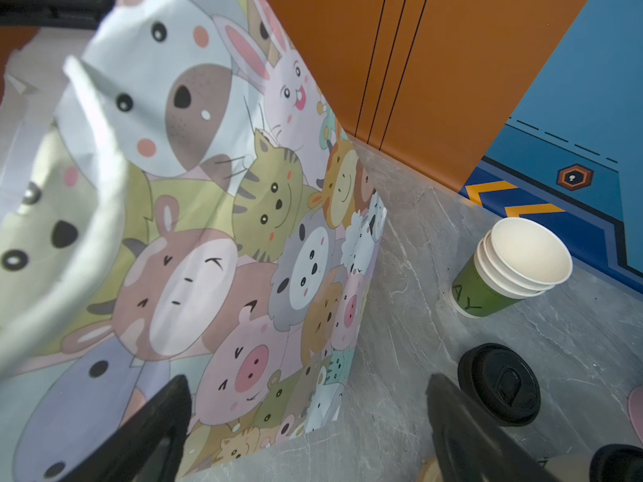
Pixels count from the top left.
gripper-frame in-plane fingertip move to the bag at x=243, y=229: left: 34 millimeters; up: 30 millimeters
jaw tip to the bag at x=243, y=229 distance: 74 millimeters
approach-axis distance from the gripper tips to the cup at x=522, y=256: 241 millimeters
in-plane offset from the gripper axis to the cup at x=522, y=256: right: 274 millimeters; down: 92 millimeters
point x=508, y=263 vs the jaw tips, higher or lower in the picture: higher
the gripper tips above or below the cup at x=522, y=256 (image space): below
